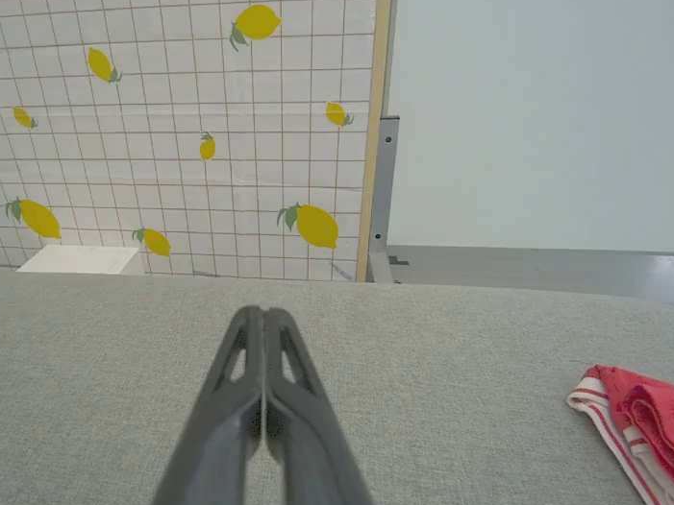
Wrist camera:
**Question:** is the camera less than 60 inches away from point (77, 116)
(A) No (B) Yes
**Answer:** B

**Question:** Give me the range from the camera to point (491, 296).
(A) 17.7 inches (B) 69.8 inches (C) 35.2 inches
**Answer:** A

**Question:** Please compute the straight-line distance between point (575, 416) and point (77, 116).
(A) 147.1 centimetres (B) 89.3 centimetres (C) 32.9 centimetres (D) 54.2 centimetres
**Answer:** B

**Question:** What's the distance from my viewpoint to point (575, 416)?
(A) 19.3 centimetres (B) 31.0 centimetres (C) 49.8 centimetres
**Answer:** B

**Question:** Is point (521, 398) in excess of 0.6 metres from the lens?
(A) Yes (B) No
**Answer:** B

